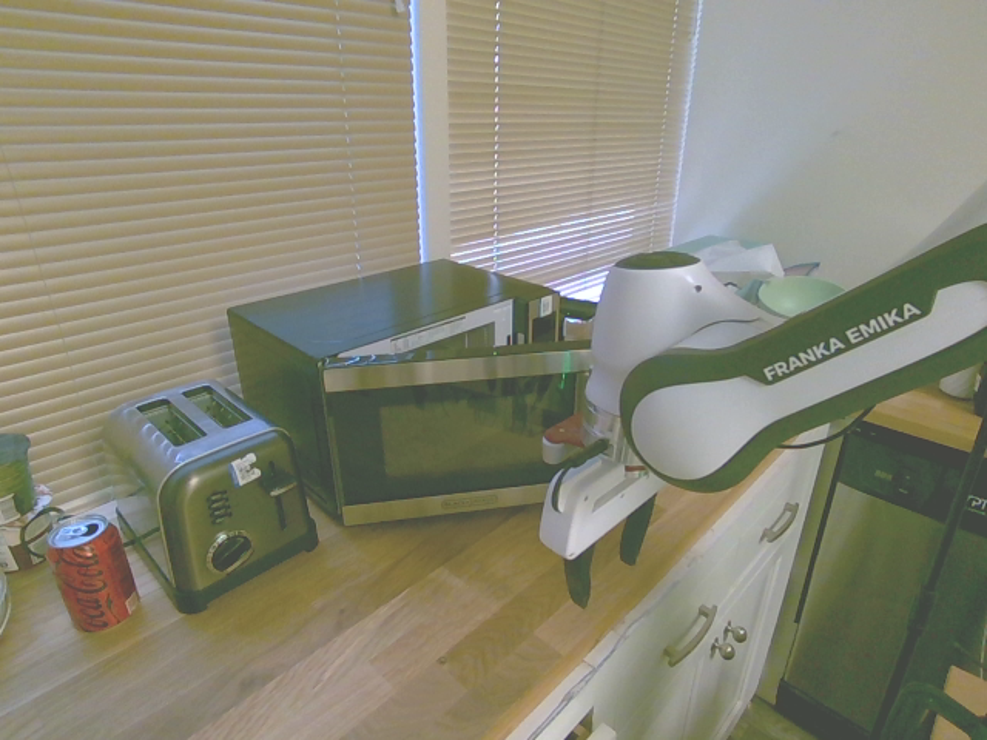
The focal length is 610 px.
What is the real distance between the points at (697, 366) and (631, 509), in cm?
24.7
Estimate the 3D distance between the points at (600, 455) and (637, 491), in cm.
7.6
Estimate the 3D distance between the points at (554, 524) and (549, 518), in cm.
0.7
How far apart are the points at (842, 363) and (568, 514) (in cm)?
25.4
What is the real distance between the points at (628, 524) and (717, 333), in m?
0.288
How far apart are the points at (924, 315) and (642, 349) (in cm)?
20.4
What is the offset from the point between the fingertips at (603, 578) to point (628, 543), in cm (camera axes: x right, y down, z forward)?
3.0, -3.3, 1.6
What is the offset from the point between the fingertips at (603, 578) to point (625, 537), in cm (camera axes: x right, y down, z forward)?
2.6, -3.9, 1.7
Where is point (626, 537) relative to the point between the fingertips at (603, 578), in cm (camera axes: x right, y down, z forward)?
2.8, -4.0, 1.5
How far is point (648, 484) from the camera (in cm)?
59.7
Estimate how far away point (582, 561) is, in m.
0.574
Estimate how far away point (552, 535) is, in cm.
53.1
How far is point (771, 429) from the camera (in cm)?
36.2
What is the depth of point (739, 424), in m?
0.369
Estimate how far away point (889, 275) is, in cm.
32.5
